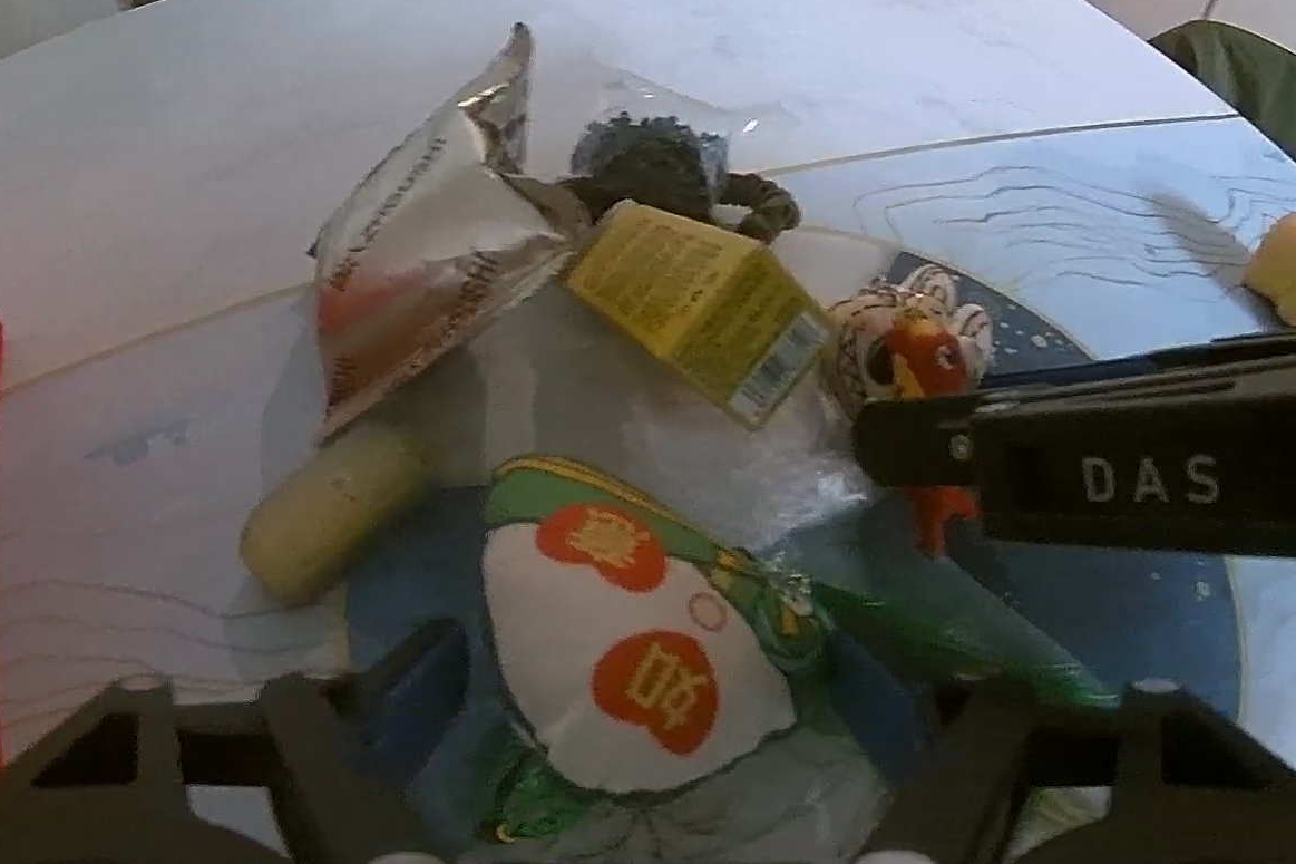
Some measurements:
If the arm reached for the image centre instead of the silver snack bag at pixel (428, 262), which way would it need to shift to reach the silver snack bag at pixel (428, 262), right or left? Left
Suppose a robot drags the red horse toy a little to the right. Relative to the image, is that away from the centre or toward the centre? Away from the centre
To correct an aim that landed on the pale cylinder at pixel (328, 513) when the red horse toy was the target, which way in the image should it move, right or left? Right
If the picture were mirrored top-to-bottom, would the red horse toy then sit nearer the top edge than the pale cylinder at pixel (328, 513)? No
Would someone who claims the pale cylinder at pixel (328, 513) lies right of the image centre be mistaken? Yes
